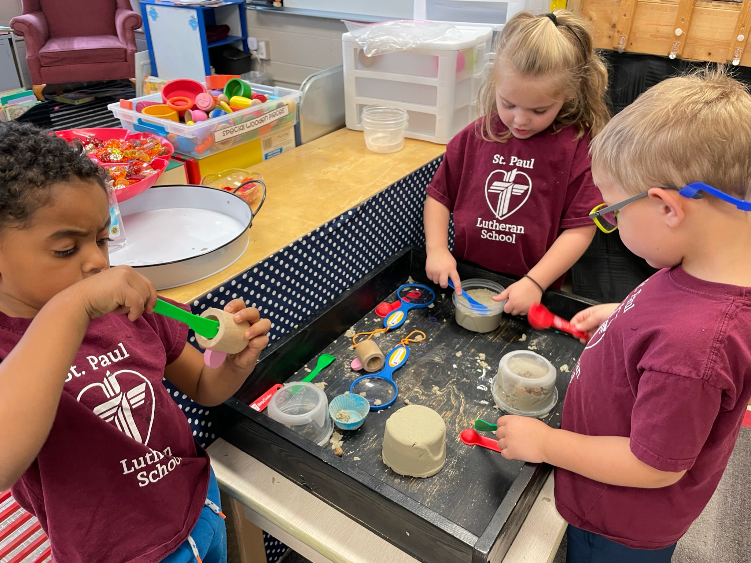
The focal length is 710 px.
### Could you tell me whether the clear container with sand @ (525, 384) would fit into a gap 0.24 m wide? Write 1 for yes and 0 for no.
1

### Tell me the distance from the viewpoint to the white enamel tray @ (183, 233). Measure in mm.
1307 mm.

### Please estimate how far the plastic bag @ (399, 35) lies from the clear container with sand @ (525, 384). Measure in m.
1.026 m.

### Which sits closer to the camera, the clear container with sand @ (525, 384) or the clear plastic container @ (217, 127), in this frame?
The clear container with sand.

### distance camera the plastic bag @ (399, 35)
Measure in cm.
180.5 cm.

